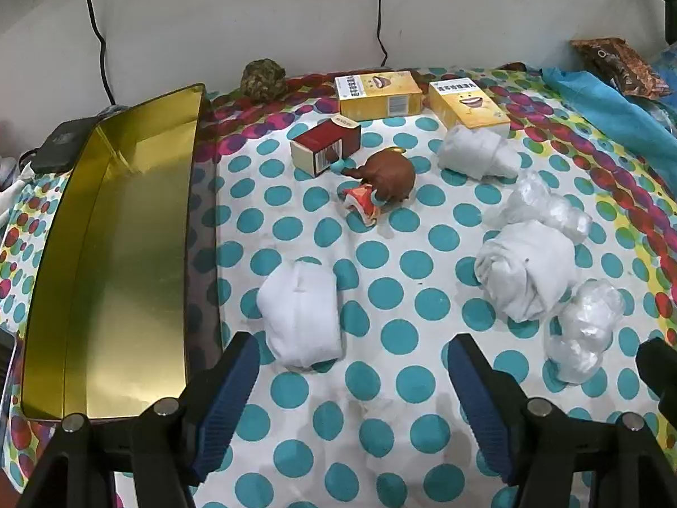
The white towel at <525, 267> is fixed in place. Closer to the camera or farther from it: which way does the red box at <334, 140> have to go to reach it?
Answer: Closer
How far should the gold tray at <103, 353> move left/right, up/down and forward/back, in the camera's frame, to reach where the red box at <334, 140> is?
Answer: 18.0 cm to the right, 17.4 cm up, 7.6 cm forward
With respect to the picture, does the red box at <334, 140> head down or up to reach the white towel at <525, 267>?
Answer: Down
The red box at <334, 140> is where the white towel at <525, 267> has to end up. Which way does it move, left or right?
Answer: Left
